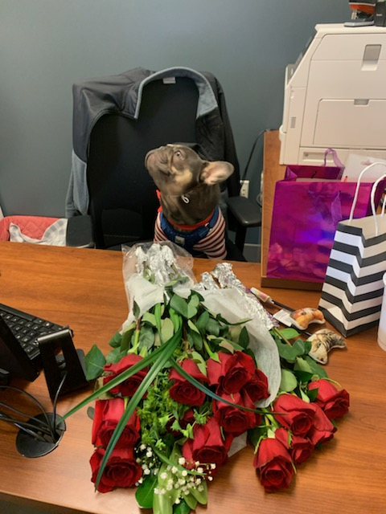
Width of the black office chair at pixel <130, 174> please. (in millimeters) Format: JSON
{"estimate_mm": 512}
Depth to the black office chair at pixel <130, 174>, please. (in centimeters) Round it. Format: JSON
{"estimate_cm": 188}
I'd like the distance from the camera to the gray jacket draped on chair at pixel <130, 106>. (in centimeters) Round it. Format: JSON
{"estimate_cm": 178}
